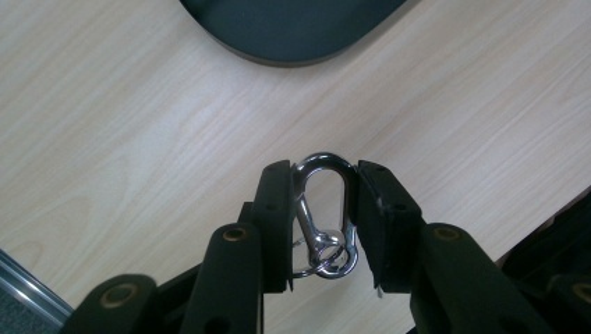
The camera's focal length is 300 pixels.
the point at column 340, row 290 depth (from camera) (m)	0.240
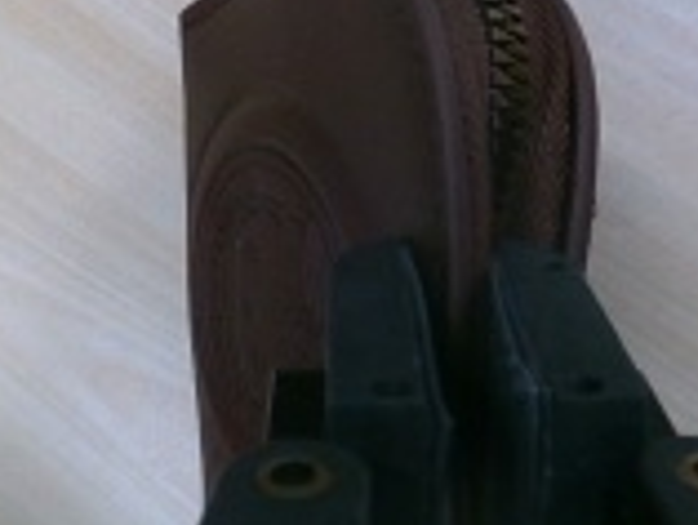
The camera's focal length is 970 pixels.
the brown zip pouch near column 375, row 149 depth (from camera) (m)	0.121
